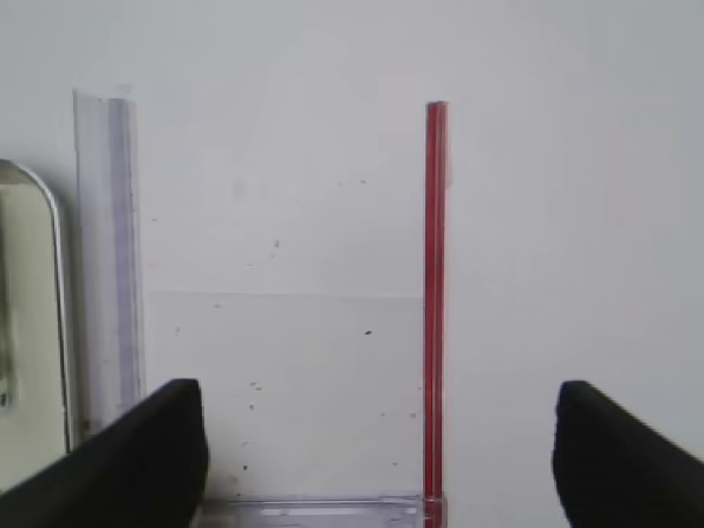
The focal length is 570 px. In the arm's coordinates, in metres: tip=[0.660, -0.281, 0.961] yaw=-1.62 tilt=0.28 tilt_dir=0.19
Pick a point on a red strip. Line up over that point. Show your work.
Red strip: at (436, 297)
Where the gripper would land: (402, 291)
Gap right in the image ≈ 0.018 m
Gap up in the image ≈ -0.003 m
Image right, in the arm's axes = (cos(yaw), sin(yaw)) = (cos(-1.62), sin(-1.62)) = (-0.049, -0.999)
Image up, in the arm's axes = (-sin(yaw), cos(yaw)) = (0.999, -0.049)
Move = gap right * image right + gap up * image up = 0.018 * (-0.049, -0.999) + (-0.003) * (0.999, -0.049) = (-0.004, -0.018) m
Goal = tip + move = (0.660, -0.281) + (-0.004, -0.018) = (0.656, -0.299) m
Distance to move = sqrt((-0.004)^2 + (-0.018)^2) = 0.018 m
Lined up before moving (within 0.02 m)? 0.018 < 0.02, so yes
